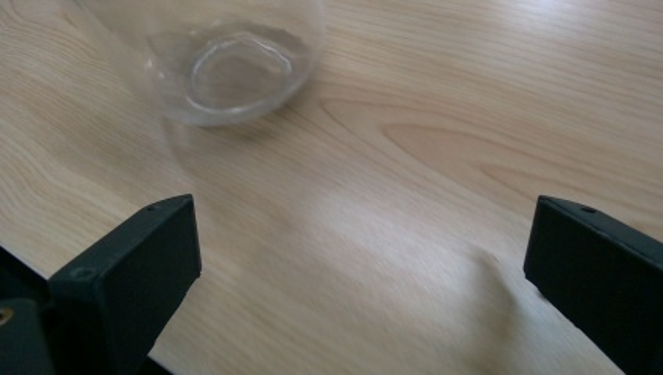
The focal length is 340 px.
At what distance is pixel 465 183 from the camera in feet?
0.41

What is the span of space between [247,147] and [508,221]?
10.2 cm

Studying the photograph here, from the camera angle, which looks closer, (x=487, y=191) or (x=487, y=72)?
(x=487, y=191)

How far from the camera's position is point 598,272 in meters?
0.07

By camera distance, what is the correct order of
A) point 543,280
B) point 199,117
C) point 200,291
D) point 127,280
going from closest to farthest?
point 127,280
point 543,280
point 200,291
point 199,117

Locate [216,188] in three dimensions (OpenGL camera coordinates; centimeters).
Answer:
(-4.3, 0.0, -12.9)

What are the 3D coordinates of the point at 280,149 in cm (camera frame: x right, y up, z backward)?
(-2.0, 1.6, -13.6)

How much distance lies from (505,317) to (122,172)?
0.15 meters

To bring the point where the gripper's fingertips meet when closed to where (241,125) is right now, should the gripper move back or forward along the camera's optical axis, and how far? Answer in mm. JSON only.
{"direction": "forward", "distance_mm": 30}

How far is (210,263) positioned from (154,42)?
0.11m

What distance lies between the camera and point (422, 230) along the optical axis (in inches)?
4.66

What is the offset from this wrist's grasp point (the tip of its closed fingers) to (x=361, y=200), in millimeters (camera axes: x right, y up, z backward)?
(3, 4, -12)

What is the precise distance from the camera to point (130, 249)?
0.06 metres

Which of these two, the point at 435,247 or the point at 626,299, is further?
the point at 435,247

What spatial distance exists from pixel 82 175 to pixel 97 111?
0.03m

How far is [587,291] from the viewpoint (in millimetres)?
74

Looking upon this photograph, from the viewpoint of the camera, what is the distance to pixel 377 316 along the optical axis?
0.11 m

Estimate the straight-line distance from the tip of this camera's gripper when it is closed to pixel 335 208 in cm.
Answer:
1.3

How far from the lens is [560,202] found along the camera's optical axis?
8.2 centimetres

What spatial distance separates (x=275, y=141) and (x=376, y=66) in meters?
0.06

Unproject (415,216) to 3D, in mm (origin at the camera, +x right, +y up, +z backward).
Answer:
(30, -10, -121)

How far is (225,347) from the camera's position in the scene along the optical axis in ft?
0.34

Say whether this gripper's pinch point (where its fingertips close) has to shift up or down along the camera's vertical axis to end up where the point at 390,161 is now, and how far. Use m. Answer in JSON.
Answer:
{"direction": "up", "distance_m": 0.019}

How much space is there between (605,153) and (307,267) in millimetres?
121

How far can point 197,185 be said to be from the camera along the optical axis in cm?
13.0

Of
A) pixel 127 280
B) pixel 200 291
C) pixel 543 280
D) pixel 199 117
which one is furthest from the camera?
pixel 199 117

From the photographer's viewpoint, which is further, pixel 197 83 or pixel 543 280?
pixel 197 83
